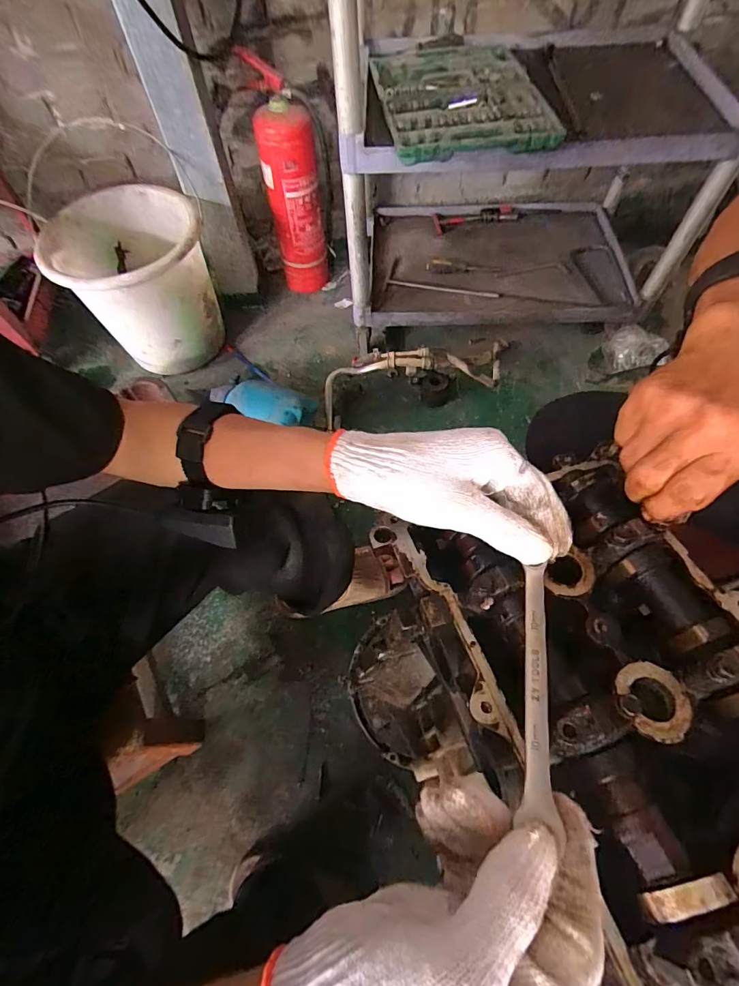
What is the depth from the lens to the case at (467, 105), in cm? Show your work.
Opposite edges: (383, 116), (547, 100)
Real span across the view ≈ 28.7 cm
Apparent span = sqrt((547 - 383)^2 + (116 - 100)^2) = 165 px
Focal length ≈ 430 px
Depth = focal length * real span / apparent span = 430 * 28.7 / 165 = 74.8 cm
